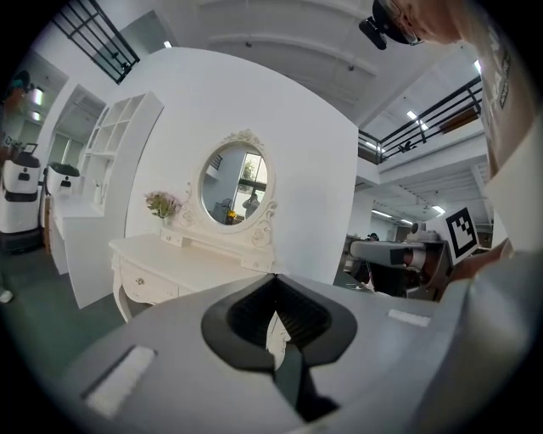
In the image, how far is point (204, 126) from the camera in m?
0.788

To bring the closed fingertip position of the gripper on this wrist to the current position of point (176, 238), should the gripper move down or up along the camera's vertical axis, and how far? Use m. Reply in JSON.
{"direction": "down", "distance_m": 0.095}

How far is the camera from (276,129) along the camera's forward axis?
0.834 metres

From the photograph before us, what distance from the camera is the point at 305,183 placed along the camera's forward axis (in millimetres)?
861

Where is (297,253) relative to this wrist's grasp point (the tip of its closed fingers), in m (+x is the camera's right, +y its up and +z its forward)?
(0.158, -0.217, 0.750)

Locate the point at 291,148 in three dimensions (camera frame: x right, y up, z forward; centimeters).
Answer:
(12.7, 46.6, 84.7)

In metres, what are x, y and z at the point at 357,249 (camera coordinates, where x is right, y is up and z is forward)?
(0.119, -0.050, 0.159)

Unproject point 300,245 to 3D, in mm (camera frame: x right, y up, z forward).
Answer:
(189, -217, 862)

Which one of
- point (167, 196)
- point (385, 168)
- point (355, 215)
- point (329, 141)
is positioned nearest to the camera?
point (167, 196)

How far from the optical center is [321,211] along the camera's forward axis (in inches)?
34.58

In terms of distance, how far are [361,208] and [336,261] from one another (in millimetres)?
3912

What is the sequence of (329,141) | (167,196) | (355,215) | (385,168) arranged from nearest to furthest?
(167,196) < (329,141) < (385,168) < (355,215)

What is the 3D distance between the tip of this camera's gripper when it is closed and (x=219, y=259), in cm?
69.3

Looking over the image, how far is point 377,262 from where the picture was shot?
5.19 inches

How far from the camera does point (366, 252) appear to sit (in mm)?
144

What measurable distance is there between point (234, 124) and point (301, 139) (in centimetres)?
50.5

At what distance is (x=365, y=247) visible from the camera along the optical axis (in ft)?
0.484

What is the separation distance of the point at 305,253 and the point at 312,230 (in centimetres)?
16.5

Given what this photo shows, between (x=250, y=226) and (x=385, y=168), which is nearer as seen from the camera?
(x=250, y=226)

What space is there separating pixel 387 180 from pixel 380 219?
2.252m

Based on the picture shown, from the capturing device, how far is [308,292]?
74 millimetres

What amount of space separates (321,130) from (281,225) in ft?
2.694

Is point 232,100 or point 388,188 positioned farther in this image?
point 388,188

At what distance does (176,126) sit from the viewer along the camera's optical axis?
0.770 metres

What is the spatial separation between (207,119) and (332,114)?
1.036 meters

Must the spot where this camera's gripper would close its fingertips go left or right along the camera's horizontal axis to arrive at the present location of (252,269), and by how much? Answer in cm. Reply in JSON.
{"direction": "left", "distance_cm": 12.4}

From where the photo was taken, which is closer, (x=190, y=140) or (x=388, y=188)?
(x=190, y=140)
